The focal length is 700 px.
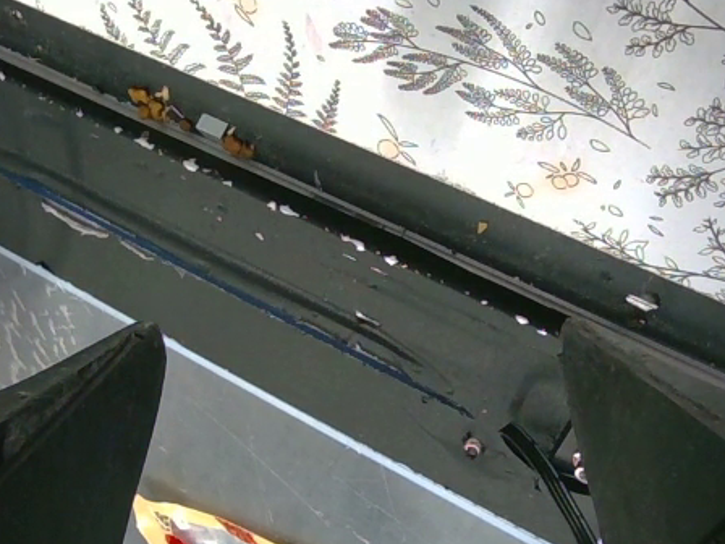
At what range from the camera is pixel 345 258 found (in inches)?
11.70

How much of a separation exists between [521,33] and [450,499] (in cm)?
23.5

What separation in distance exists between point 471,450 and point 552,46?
18.4 centimetres

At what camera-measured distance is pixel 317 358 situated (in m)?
0.338

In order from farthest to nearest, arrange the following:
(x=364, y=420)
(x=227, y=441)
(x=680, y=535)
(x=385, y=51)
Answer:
(x=227, y=441) > (x=364, y=420) > (x=385, y=51) > (x=680, y=535)

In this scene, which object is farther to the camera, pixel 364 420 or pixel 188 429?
pixel 188 429

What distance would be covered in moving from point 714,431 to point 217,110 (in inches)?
10.40

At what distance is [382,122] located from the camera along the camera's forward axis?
0.253m

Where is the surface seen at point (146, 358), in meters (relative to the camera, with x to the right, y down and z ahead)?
(-0.043, 0.017, 0.138)

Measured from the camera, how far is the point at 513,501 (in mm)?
327

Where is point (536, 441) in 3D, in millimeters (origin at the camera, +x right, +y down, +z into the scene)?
(74, 72, 299)

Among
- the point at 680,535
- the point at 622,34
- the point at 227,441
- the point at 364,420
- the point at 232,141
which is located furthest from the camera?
the point at 227,441

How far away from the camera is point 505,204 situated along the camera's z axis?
248 millimetres

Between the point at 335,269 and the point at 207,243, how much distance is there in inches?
2.77

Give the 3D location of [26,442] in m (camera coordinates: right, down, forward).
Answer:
(-0.043, 0.022, 0.091)

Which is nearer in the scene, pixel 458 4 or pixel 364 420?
pixel 458 4

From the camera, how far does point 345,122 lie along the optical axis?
0.260 m

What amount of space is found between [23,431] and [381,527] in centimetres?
33.5

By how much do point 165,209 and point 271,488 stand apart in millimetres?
191

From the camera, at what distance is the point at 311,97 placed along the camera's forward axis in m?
0.261

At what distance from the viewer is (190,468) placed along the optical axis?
465 millimetres

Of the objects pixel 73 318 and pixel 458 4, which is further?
pixel 73 318

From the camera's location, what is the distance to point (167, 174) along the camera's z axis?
319mm
